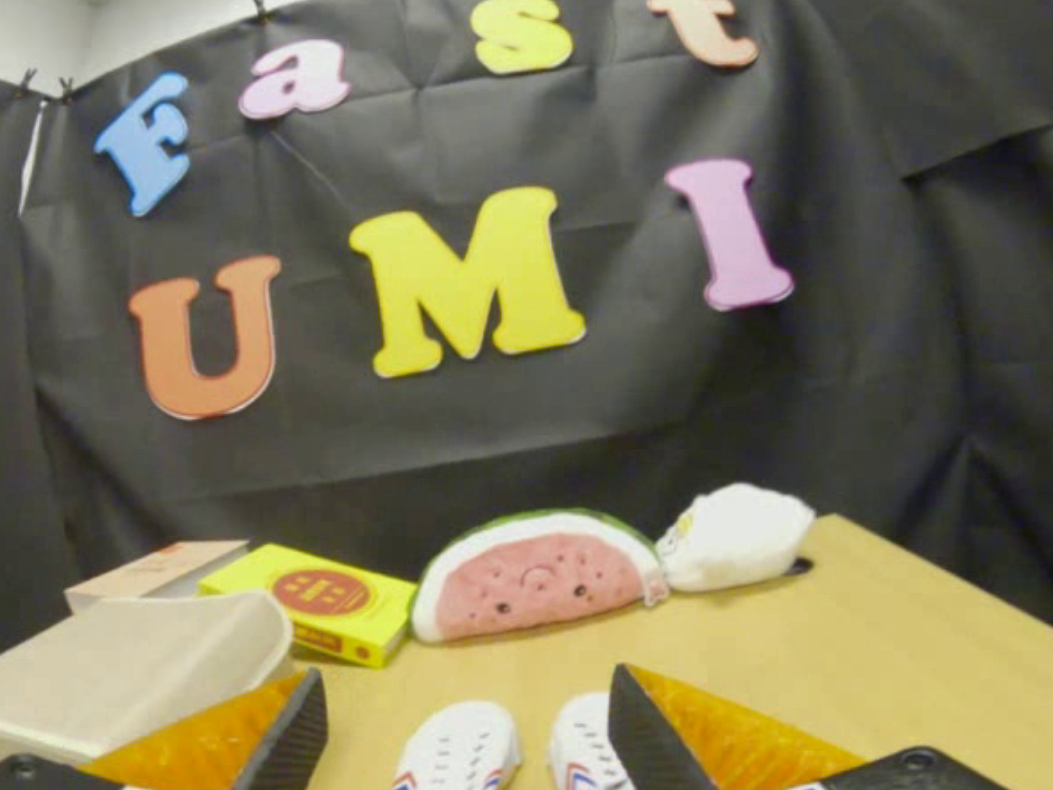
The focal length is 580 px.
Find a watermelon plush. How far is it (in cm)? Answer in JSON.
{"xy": [538, 579], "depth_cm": 60.3}
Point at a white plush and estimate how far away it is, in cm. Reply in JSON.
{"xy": [736, 536], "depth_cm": 58.1}
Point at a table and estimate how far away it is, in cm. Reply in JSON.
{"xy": [930, 656], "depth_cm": 32.0}
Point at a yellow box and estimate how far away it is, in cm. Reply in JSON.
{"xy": [312, 602], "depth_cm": 61.2}
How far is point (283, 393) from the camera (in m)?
0.966
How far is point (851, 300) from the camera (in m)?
0.834
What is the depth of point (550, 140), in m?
0.917
